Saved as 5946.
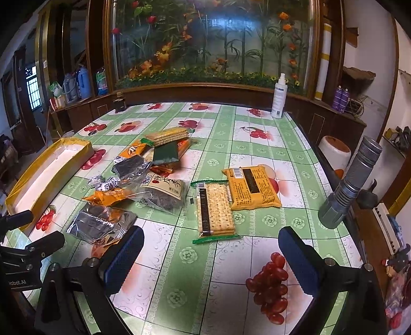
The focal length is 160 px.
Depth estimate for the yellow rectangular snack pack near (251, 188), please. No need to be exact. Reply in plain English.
The camera's distance to the yellow rectangular snack pack near (251, 188) comes out to 246 millimeters.
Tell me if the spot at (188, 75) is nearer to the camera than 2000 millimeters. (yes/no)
yes
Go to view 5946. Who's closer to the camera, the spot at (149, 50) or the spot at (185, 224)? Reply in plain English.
Of the spot at (149, 50) and the spot at (185, 224), the one in front from the camera's view is the spot at (185, 224).
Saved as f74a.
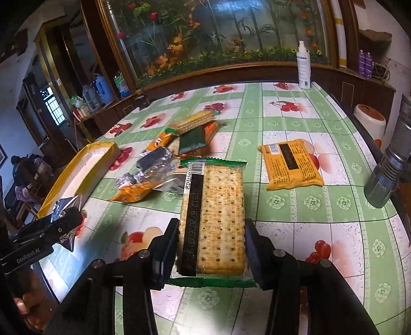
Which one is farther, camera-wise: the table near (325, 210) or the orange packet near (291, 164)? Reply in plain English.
Of the table near (325, 210) and the orange packet near (291, 164), the one farther from the camera is the orange packet.
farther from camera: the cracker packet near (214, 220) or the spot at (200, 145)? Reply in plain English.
Of the cracker packet near (214, 220) and the spot at (200, 145), the more distant from the viewpoint is the spot at (200, 145).
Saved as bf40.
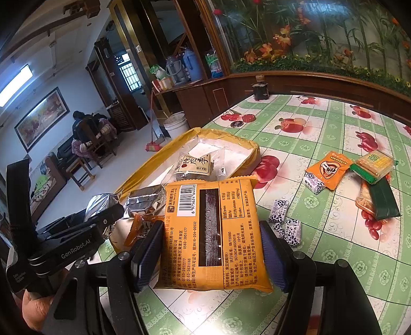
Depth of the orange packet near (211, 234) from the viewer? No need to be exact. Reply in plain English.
The camera is separated from the orange packet near (211, 234) by 100 millimeters.
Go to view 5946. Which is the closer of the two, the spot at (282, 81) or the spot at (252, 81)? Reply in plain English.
Looking at the spot at (282, 81) and the spot at (252, 81), what sits nearer the lens is the spot at (282, 81).
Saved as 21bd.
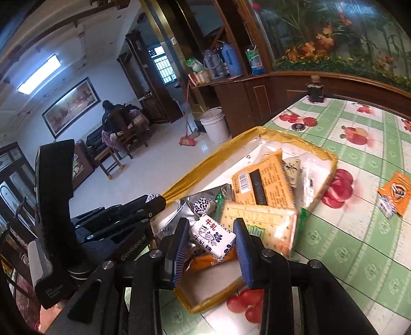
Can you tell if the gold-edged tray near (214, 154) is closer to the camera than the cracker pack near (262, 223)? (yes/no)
no
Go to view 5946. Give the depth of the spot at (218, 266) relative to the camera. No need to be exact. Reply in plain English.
The range from the camera to the spot at (218, 266) is 170 millimeters.
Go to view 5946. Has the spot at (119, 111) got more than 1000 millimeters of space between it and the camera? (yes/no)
no
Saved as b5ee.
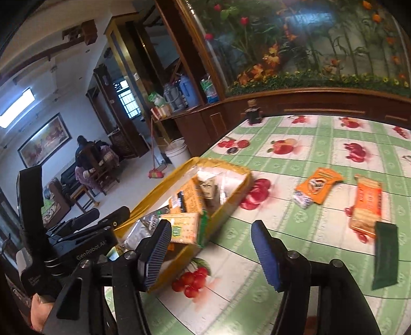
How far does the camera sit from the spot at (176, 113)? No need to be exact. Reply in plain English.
The spot at (176, 113) lies at roughly 1760 millimeters from the camera.
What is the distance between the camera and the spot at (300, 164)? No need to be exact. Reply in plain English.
The distance from the camera to the spot at (300, 164) is 325 millimeters.
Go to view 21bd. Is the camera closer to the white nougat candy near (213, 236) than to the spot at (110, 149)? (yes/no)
yes
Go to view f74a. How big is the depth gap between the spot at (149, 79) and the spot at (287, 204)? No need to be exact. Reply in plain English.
The front-to-back separation from the spot at (287, 204) back to the spot at (149, 79) is 1151 millimeters.
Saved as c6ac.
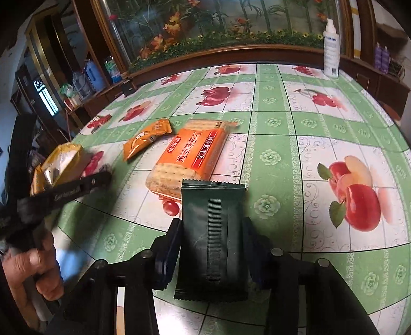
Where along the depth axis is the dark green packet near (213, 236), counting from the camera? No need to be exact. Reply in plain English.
The picture puts the dark green packet near (213, 236) at a depth of 110 millimeters.
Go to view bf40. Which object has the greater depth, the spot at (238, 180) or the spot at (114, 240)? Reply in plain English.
Of the spot at (238, 180) and the spot at (114, 240), the more remote from the camera is the spot at (114, 240).
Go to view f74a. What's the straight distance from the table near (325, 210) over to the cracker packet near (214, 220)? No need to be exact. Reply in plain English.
Measured in 3D, the distance from the table near (325, 210) to the cracker packet near (214, 220) is 153 millimeters.
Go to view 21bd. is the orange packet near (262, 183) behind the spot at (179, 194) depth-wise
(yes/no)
no
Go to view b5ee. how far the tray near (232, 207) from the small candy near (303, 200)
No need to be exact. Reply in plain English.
The actual distance between the tray near (232, 207) and the small candy near (303, 200) is close to 126 millimeters.
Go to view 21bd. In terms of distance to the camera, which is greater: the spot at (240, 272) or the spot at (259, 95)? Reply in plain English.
Of the spot at (240, 272) and the spot at (259, 95), the more remote from the camera is the spot at (259, 95).
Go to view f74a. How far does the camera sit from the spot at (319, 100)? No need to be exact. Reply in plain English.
The depth of the spot at (319, 100) is 364 millimeters.
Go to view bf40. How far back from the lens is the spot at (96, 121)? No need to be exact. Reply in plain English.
The distance between the lens and the spot at (96, 121) is 2641 millimeters.
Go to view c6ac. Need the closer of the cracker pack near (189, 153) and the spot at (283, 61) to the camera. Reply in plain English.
Of the cracker pack near (189, 153) and the spot at (283, 61), nearest the camera position is the cracker pack near (189, 153).
